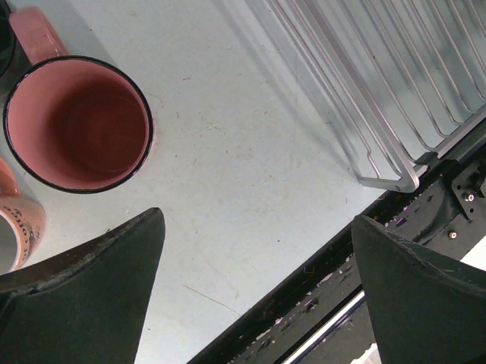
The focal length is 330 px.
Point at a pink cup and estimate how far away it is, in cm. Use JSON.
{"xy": [77, 120], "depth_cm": 30.5}
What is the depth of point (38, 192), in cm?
30.5
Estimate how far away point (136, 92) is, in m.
0.211
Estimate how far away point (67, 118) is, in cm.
29.5
